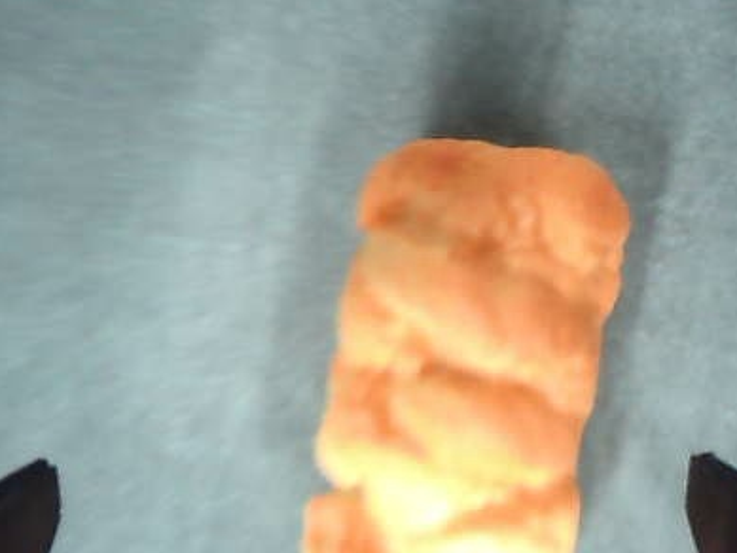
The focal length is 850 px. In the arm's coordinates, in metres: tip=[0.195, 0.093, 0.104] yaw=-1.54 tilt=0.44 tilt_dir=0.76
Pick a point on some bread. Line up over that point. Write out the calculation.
Bread: pixel (459, 398)
Going straight down, the gripper lands at: (441, 425)
Error right in the image: about 0.003 m
Error up in the image: about 0.006 m
Image right, in the arm's axes = (cos(yaw), sin(yaw)) = (cos(-1.54), sin(-1.54)) = (0.031, -1.000)
Image up, in the arm's axes = (-sin(yaw), cos(yaw)) = (1.000, 0.031)
Move = error right * image right + error up * image up = 0.003 * (0.031, -1.000) + 0.006 * (1.000, 0.031) = (0.006, -0.003) m
Goal = tip + move = (0.195, 0.093) + (0.006, -0.003) = (0.201, 0.090) m
Distance to move = sqrt(0.006^2 + (-0.003)^2) = 0.007 m
Already lined up (within 0.02 m)? 0.007 < 0.02, so yes
